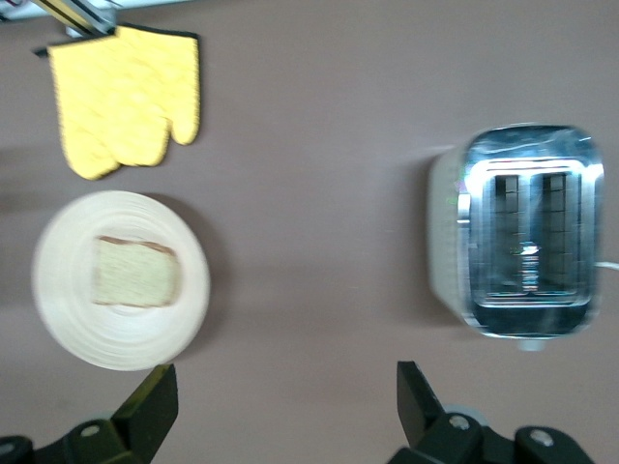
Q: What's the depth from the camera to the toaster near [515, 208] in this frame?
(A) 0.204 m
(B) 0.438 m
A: (B)
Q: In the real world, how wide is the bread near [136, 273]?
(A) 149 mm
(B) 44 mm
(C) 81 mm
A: (A)
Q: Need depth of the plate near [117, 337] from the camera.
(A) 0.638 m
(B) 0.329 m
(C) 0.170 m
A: (A)
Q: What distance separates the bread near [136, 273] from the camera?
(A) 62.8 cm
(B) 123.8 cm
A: (A)
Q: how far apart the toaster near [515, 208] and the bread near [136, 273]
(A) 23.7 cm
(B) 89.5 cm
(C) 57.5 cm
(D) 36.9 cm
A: (C)
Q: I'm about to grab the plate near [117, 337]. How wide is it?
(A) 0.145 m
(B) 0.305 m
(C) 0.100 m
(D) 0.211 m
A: (B)
